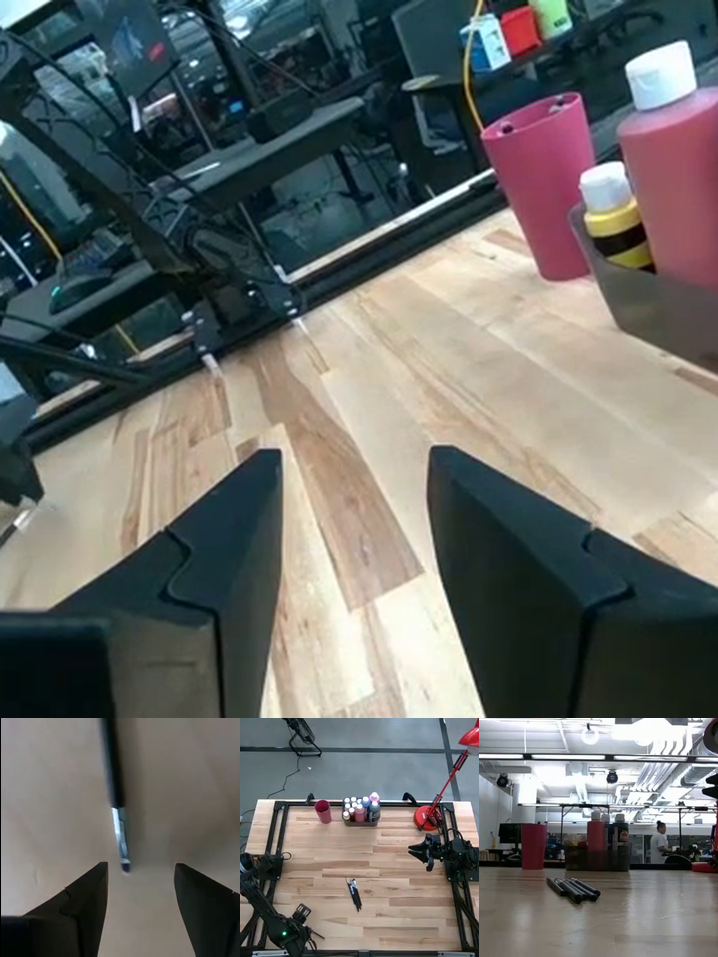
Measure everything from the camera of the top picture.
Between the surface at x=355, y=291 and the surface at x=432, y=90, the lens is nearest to the surface at x=355, y=291.
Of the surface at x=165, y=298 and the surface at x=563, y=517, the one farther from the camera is the surface at x=165, y=298.
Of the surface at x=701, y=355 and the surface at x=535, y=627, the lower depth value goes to the surface at x=535, y=627.
